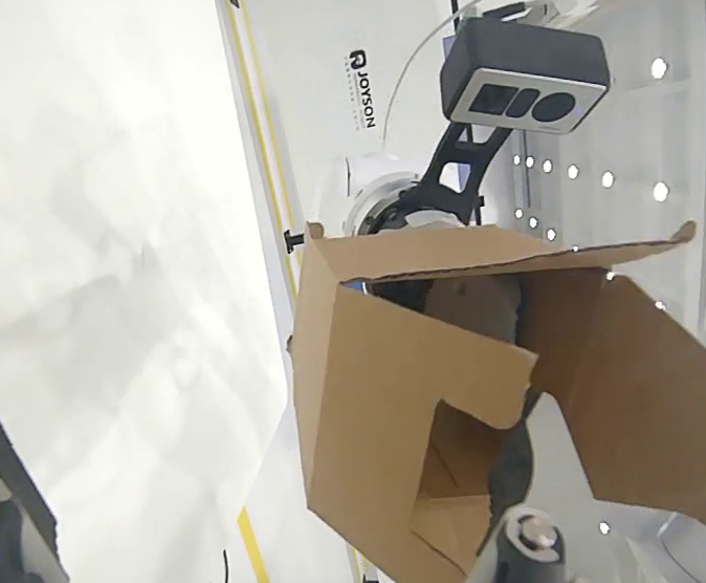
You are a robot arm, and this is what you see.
- Say the depth of point [444, 9].
1) 2.82 m 2) 5.59 m 3) 0.72 m 4) 1.43 m
- 1
- Taking depth into account, what's the distance between the carton @ [383, 408] and point [632, 142]?
1) 1.79 m 2) 3.44 m 3) 0.93 m 4) 6.60 m
- 4
- Of point [175, 15] and point [632, 142], which is a longer way from the camera?
1) point [632, 142] 2) point [175, 15]
- 1
